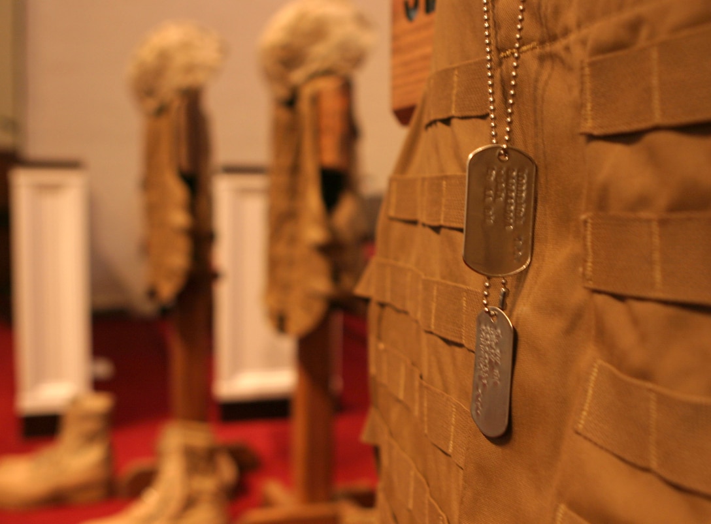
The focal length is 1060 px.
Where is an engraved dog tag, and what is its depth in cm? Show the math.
Position in the image: (498, 211)
Endpoints: (497, 275), (500, 145)
Span in pixels = √((500 − 497)² + (275 − 145)²) = 130 px
Actual span ≈ 5.0 cm
Depth = focal length × actual span ÷ span in pixels = 1060 × 5.0 ÷ 130 = 40.8 cm
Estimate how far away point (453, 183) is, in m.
0.435
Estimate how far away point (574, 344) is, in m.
0.395
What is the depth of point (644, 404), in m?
0.367
